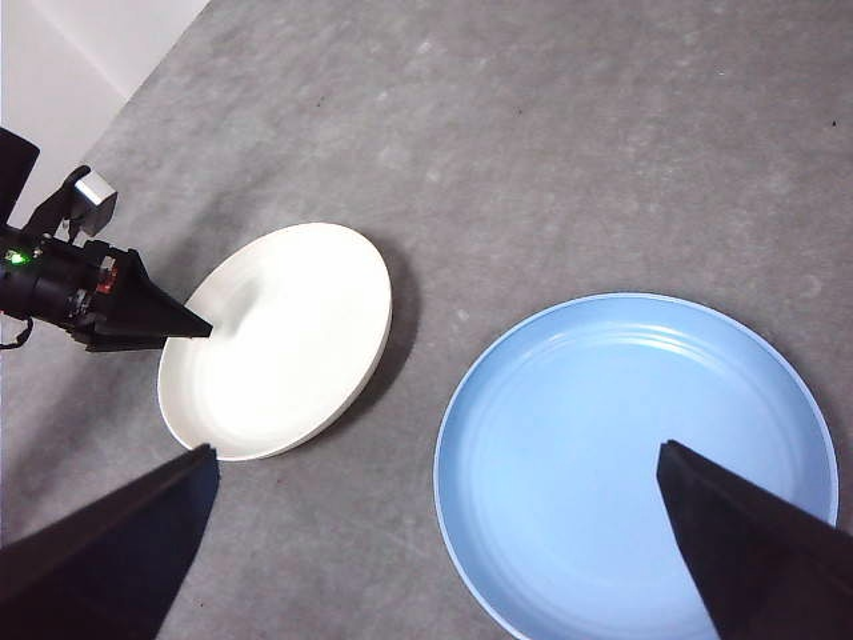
fingers to the blue plate located at (639, 459) forward along the approach axis	17.4 cm
approach-axis distance from fingertips to the white plate located at (287, 340)	32.0 cm
the blue plate located at (639, 459) offset from gripper (L/R)	right by 11.0 cm
